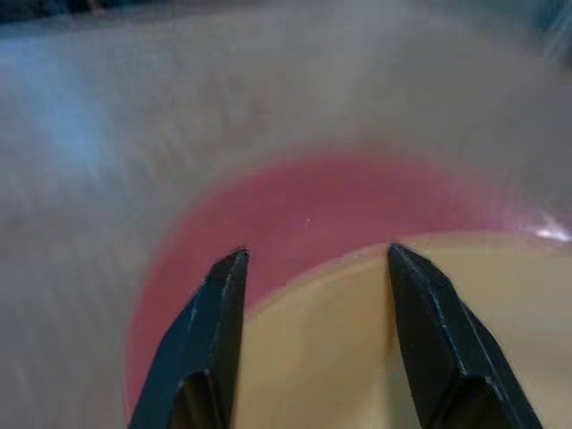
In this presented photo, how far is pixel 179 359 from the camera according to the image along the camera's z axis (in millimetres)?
66

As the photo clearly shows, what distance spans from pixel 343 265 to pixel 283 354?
0.095 ft

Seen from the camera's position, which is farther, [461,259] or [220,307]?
[461,259]

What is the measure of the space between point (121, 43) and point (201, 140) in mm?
148

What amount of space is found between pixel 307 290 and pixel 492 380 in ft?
0.161

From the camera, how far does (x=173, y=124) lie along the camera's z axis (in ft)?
0.751

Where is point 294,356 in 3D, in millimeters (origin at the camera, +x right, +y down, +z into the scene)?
(1, 38, 96)

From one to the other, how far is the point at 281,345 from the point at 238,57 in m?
0.260

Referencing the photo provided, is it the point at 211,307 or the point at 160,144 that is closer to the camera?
the point at 211,307

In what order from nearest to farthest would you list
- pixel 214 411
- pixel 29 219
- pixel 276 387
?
pixel 214 411 < pixel 276 387 < pixel 29 219

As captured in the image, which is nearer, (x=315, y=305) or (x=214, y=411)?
(x=214, y=411)

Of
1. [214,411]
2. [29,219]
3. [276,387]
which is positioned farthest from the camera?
[29,219]

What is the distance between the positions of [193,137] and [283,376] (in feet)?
0.541

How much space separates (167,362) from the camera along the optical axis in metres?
0.067

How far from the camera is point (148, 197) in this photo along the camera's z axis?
0.599ft

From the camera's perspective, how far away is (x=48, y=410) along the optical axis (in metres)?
0.114

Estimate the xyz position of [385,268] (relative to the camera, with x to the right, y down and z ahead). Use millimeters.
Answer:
(27, 16, 104)

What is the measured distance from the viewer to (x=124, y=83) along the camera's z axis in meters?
0.257

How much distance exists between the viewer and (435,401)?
73 millimetres

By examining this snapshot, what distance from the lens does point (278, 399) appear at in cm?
9.2

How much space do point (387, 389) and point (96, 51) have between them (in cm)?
30.9

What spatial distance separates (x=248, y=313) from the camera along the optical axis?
106 mm

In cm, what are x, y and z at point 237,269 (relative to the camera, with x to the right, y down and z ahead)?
(-1.4, 1.5, 10.0)
